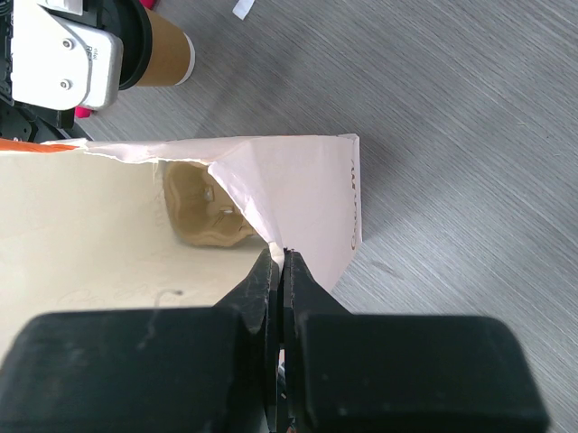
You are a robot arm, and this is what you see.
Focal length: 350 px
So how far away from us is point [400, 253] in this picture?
0.36 m
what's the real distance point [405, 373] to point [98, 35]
0.21 m
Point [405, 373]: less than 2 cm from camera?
no
